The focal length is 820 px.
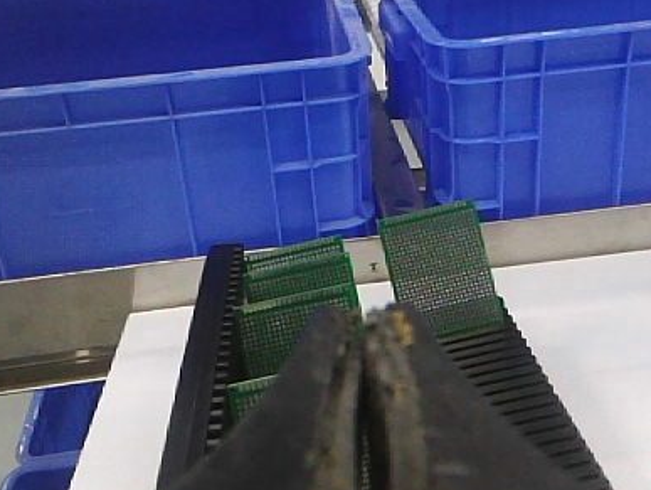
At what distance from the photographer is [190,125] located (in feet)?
1.894

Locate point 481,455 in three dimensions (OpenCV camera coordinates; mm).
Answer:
(15, 19, 79)

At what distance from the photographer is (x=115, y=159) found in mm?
587

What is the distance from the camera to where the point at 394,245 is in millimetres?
488

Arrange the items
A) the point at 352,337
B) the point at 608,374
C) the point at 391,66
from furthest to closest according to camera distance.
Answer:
the point at 391,66 → the point at 608,374 → the point at 352,337

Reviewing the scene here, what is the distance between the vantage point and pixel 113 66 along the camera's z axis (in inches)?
33.60

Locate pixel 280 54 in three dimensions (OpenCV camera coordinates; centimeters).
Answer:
(-4.8, -20.0, 85.9)

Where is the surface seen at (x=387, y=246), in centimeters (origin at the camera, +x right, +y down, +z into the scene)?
(3.7, 0.1, 48.8)

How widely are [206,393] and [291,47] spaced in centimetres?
57.3

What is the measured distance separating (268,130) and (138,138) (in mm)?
90

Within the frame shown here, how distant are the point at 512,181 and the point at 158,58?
41.5 centimetres

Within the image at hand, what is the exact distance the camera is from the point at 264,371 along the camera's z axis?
0.421 m

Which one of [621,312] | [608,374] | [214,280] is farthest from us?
[621,312]

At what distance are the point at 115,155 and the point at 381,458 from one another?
51.6 centimetres

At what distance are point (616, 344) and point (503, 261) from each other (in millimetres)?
140

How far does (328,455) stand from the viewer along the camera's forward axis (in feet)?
0.263

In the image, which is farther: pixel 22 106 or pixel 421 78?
pixel 421 78

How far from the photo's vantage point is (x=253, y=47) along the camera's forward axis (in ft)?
2.803

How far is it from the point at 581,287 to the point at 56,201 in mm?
383

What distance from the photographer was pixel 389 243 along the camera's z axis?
488 mm

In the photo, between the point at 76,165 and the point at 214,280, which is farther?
the point at 76,165

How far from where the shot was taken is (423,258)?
1.602ft

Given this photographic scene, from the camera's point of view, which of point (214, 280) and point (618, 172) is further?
point (618, 172)
